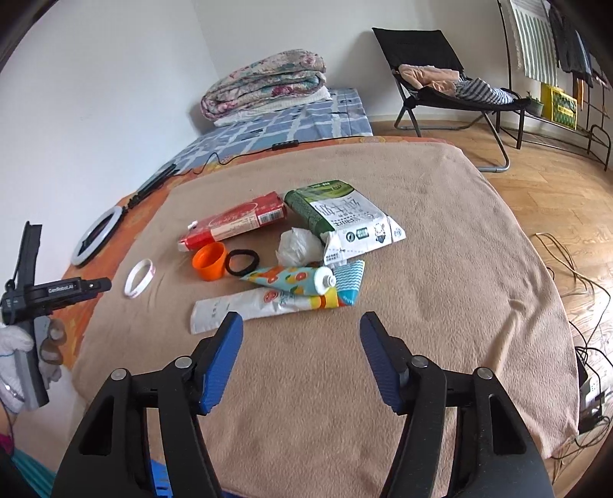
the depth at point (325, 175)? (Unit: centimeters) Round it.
Approximately 38 cm.
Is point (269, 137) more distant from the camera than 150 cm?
No.
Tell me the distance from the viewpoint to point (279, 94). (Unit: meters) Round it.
Approximately 1.05 m.
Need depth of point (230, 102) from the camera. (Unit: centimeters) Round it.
Approximately 109 cm.
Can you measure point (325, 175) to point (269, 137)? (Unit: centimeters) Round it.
Approximately 47 cm.
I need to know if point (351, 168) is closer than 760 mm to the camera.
Yes.
